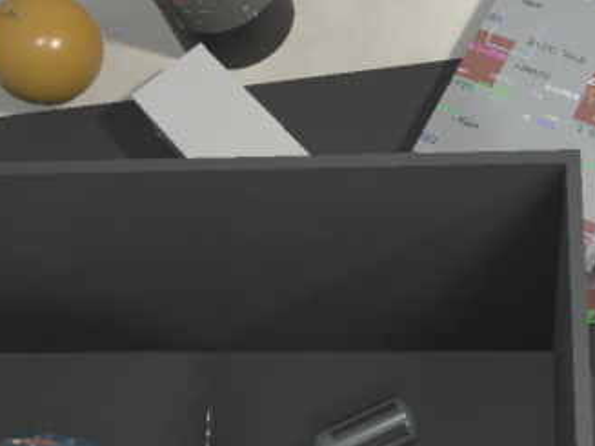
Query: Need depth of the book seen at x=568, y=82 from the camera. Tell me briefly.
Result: Along the camera's viewing axis, the book seen at x=568, y=82 is 524 millimetres out.
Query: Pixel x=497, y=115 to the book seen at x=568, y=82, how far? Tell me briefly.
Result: The estimated distance from the book seen at x=568, y=82 to pixel x=497, y=115 is 45 millimetres.
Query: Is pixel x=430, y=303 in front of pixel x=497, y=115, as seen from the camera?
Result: yes
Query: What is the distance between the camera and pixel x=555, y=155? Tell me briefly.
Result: In this image, the depth of pixel x=555, y=155 is roughly 289 millimetres.
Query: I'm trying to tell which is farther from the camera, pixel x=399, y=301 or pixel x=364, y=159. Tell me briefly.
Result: Ranking pixel x=399, y=301 and pixel x=364, y=159 by depth, the farther comes out as pixel x=399, y=301.
